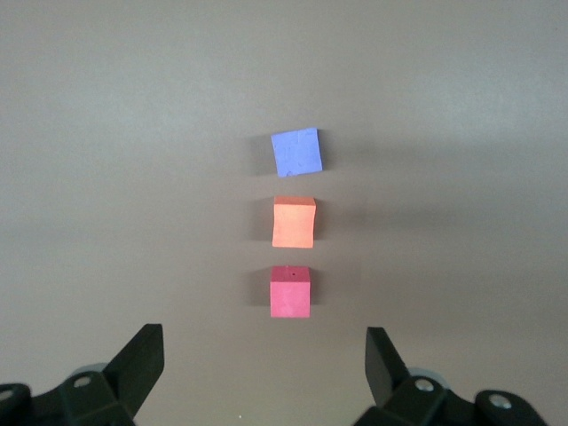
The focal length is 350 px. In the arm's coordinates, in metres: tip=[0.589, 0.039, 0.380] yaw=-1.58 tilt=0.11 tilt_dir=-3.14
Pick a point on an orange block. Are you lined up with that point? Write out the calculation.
Orange block: at (295, 212)
Spot straight below the gripper: (279, 213)
Gap right in the image ≈ 0.023 m
Gap up in the image ≈ 0.002 m
Image right, in the arm's axes = (cos(yaw), sin(yaw)) = (cos(-1.58), sin(-1.58)) = (-0.009, -1.000)
Image up, in the arm's axes = (-sin(yaw), cos(yaw)) = (1.000, -0.009)
Move = gap right × image right + gap up × image up = 0.023 × (-0.009, -1.000) + 0.002 × (1.000, -0.009) = (0.002, -0.023) m
New position = tip + move = (0.589, 0.039) + (0.002, -0.023) = (0.591, 0.016) m
Length of the move = √(0.002² + (-0.023)²) = 0.023 m
Lined up (within 0.02 m)? 0.023 ≥ 0.02, so no
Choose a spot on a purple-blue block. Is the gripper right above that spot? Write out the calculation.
Purple-blue block: at (296, 148)
Spot straight below the gripper: (279, 213)
Gap right in the image ≈ 0.027 m
Gap up in the image ≈ 0.090 m
Image right, in the arm's axes = (cos(yaw), sin(yaw)) = (cos(-1.58), sin(-1.58)) = (-0.009, -1.000)
Image up, in the arm's axes = (-sin(yaw), cos(yaw)) = (1.000, -0.009)
Move = gap right × image right + gap up × image up = 0.027 × (-0.009, -1.000) + 0.090 × (1.000, -0.009) = (0.090, -0.028) m
New position = tip + move = (0.589, 0.039) + (0.090, -0.028) = (0.679, 0.011) m
Length of the move = √(0.090² + (-0.028)²) = 0.094 m
Lined up (within 0.02 m)? 0.094 ≥ 0.02, so no
